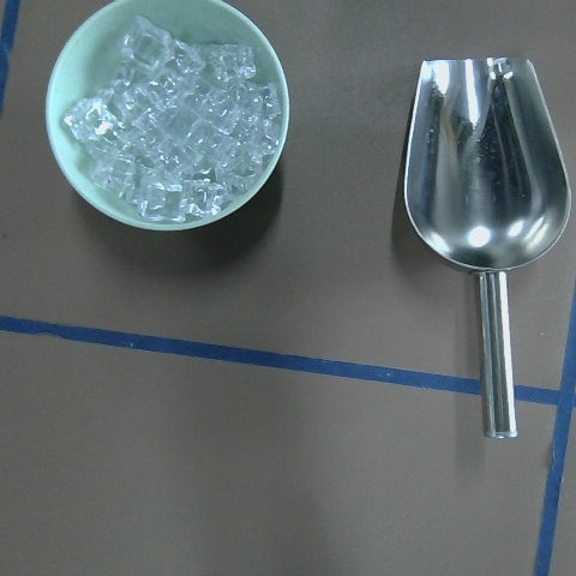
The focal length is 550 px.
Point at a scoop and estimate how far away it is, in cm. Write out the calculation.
Pixel: (485, 174)
Edge pixels: (487, 58), (487, 436)
Size in the image = 436 - 58 = 378 px
True size: about 23.9 cm
Distance = focal length * true size / size in the image = 550 * 23.9 / 378 = 34.8 cm
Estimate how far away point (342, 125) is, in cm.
36.9
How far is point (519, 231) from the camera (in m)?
0.344
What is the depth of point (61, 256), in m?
0.365
